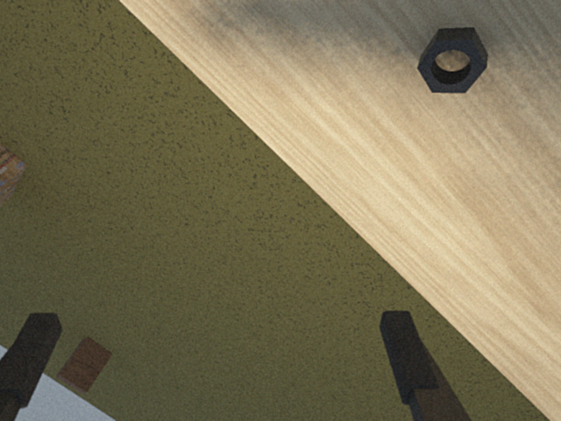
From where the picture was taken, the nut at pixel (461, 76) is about 26.6 cm away.
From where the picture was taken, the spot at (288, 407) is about 237.4 cm away.
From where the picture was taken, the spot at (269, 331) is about 186.9 cm away.
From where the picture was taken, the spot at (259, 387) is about 232.6 cm away.
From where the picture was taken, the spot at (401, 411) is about 194.8 cm away.
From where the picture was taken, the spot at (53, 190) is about 170.8 cm away.
